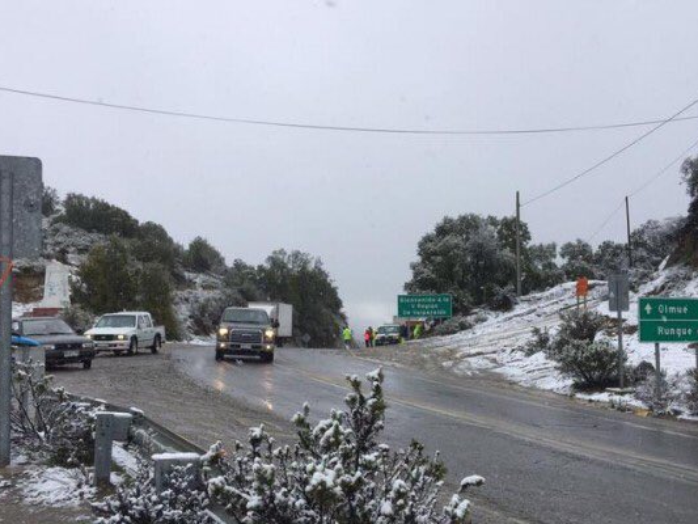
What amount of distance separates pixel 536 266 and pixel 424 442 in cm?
5568

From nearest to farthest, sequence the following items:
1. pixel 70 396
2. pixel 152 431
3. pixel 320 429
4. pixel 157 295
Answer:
1. pixel 320 429
2. pixel 152 431
3. pixel 70 396
4. pixel 157 295

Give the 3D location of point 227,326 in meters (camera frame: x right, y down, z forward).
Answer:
(-4.13, 2.20, 26.57)

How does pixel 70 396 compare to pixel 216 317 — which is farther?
pixel 216 317

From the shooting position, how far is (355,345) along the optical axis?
64.8m

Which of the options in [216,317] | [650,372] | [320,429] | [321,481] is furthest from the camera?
[216,317]

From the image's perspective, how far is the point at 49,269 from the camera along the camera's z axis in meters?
31.5

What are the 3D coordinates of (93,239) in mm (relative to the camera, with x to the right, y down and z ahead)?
(-22457, -2015, 69258)

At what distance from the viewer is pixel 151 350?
101 feet

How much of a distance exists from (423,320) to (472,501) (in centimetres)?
4778

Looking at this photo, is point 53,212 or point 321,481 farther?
point 53,212

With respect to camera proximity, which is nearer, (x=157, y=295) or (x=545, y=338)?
(x=545, y=338)

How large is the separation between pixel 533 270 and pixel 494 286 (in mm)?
7250

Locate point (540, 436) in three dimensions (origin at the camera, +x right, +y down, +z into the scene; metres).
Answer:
(2.91, 2.66, 11.76)

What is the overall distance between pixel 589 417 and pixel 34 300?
4491 centimetres

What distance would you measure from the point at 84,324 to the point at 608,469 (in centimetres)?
3155

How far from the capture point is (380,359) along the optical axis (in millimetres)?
31351

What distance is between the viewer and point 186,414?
41.4 feet

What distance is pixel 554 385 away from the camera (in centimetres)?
2106

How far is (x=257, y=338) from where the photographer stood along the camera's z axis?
85.8ft

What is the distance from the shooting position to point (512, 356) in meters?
28.3

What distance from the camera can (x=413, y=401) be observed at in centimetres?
1631

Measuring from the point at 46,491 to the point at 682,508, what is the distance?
5.60m
